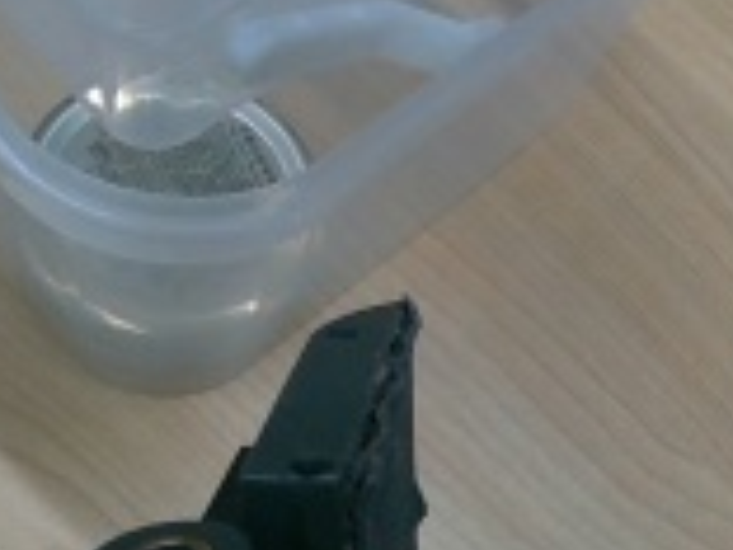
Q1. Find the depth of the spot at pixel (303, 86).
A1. 295 mm

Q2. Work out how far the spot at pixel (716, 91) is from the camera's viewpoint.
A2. 329 mm

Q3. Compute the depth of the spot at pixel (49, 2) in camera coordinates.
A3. 291 mm

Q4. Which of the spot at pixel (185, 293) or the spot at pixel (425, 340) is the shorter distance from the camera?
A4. The spot at pixel (185, 293)

